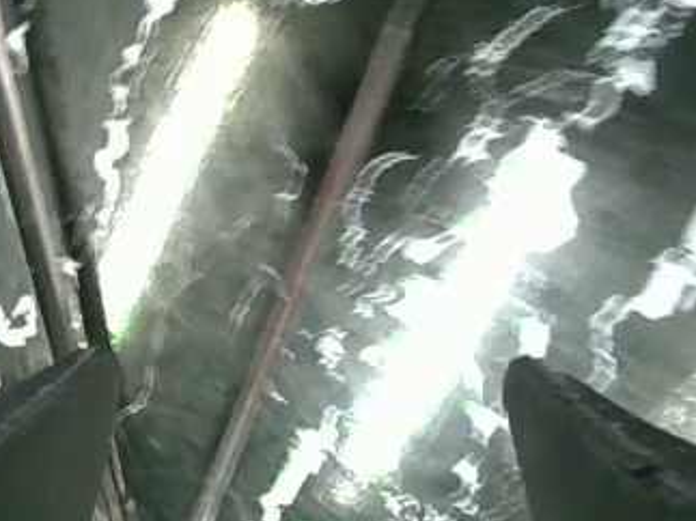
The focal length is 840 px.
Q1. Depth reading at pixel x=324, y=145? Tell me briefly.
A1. Pixel x=324, y=145 appears at a camera distance of 25.4 cm.

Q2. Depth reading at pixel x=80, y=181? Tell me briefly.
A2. Pixel x=80, y=181 appears at a camera distance of 26.0 cm.

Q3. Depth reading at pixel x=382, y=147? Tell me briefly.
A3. Pixel x=382, y=147 appears at a camera distance of 25.4 cm.

